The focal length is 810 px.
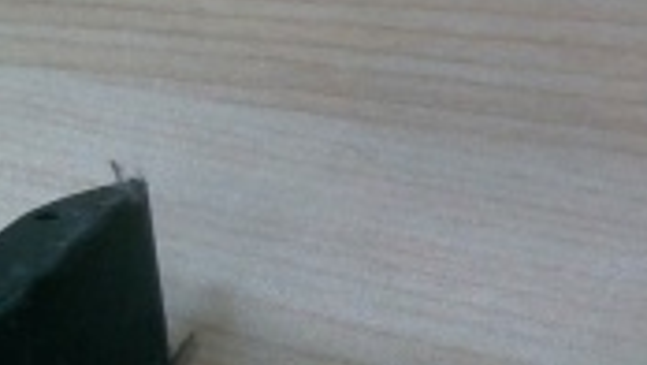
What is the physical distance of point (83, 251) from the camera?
0.243ft

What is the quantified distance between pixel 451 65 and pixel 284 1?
2.7cm

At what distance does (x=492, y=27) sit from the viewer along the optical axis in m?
0.11

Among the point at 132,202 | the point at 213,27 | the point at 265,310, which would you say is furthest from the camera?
the point at 213,27

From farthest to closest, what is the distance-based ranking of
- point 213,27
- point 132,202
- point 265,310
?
point 213,27 > point 265,310 > point 132,202

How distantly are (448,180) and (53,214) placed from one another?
4.8cm

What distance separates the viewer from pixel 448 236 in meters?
0.10

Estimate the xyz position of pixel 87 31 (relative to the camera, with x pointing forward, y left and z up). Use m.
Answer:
(0.126, 0.033, 0.022)

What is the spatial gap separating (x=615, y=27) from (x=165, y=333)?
7.1 cm

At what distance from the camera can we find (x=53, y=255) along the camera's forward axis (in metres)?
0.07

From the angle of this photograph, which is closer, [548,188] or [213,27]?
[548,188]

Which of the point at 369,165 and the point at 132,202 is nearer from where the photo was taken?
the point at 132,202

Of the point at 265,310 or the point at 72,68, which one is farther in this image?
the point at 72,68

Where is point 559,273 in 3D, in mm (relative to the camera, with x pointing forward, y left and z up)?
(96, -29, -11)

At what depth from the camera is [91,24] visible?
0.414ft

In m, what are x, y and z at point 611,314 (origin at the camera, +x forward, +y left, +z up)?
(0.093, -0.034, -0.016)

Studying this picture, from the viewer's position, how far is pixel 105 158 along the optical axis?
11.6cm

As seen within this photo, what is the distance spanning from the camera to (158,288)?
0.09 metres

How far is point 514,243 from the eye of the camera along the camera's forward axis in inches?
3.90

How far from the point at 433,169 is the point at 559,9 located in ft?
0.10

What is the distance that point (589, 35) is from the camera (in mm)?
110

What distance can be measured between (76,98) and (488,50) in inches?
2.28
